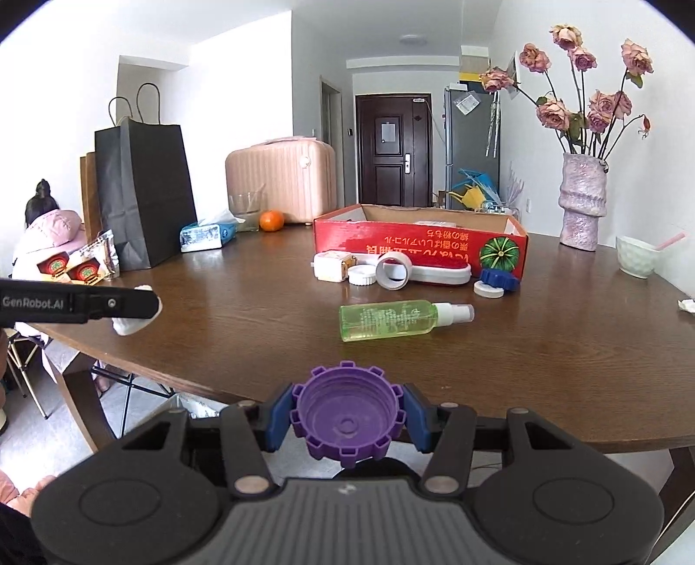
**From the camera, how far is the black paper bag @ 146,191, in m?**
About 0.526 metres.

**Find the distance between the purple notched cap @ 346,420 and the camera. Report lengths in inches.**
About 5.1 inches.

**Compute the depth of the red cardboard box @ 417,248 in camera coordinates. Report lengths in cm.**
About 44.9 centimetres.

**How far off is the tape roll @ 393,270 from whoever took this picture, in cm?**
About 41.5 centimetres.

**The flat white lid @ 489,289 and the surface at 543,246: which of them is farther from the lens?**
The surface at 543,246.

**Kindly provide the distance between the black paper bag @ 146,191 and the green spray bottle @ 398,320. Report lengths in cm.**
About 57.4 centimetres.

